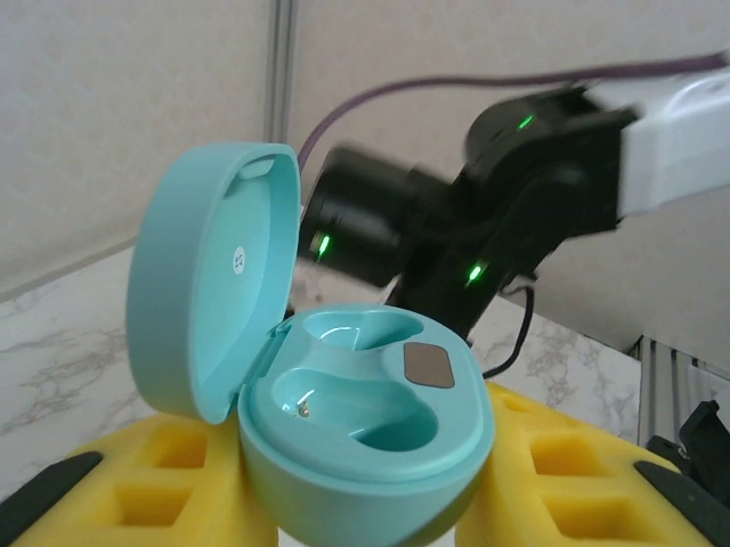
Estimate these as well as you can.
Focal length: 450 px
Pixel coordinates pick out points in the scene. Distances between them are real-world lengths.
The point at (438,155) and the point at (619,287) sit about 35.2 centimetres from each other.
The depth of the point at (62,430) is 40.9 centimetres.
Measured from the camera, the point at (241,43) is 71.1 centimetres away.
